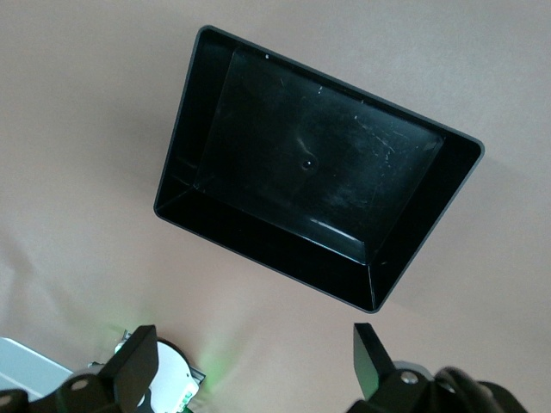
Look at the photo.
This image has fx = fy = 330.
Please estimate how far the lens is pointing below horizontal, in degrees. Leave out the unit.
66
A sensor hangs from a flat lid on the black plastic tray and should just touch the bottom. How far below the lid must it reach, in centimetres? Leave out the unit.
9.3
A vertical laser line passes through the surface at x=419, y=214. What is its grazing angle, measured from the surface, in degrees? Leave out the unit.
3
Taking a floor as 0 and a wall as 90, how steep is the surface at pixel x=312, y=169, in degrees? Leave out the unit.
1
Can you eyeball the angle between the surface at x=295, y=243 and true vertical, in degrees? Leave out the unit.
5
